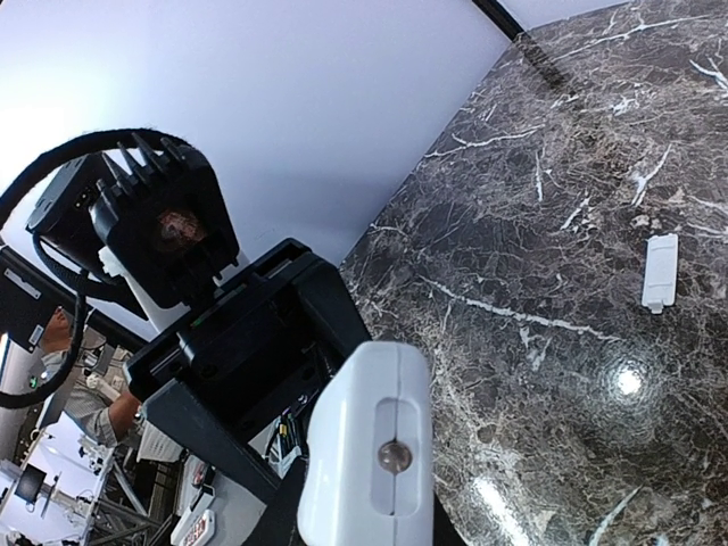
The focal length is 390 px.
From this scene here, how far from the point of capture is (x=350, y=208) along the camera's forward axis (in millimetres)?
730

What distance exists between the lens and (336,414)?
6.1 cm

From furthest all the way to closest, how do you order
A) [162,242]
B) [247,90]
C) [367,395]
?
[247,90] → [162,242] → [367,395]

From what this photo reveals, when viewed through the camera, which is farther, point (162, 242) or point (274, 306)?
point (274, 306)

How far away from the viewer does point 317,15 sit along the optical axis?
610 millimetres

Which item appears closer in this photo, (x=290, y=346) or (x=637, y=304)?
(x=290, y=346)

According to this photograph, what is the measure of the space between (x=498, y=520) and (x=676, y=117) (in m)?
0.356

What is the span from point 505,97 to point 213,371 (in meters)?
0.586

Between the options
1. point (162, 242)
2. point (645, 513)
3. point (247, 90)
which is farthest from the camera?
point (247, 90)

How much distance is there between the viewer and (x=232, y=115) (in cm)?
63.7

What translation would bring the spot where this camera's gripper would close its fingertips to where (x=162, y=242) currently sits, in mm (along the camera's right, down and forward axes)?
(-56, -61, 11)

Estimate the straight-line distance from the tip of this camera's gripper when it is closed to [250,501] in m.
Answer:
0.491

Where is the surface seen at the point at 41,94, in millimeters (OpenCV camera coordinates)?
(-604, -346, 532)

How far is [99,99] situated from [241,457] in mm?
734

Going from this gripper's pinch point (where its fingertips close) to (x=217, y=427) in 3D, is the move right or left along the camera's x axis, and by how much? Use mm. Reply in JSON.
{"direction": "left", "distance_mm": 48}

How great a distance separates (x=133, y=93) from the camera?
583mm

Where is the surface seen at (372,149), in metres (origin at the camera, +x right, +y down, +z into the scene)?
(0.036, -0.232, 0.704)

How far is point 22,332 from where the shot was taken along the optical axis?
71.6 centimetres

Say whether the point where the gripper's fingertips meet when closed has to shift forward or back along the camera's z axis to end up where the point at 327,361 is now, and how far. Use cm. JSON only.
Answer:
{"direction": "forward", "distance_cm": 8.0}

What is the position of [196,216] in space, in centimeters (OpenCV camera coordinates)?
(-4.7, -1.7, 10.9)

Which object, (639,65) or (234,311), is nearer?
(234,311)

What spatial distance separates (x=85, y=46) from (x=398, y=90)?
2.014 ft

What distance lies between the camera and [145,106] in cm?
59.4

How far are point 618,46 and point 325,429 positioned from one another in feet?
1.800

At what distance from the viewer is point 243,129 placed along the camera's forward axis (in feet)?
2.130

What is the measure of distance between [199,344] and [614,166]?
35.1 cm

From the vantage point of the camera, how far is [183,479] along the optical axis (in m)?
0.766
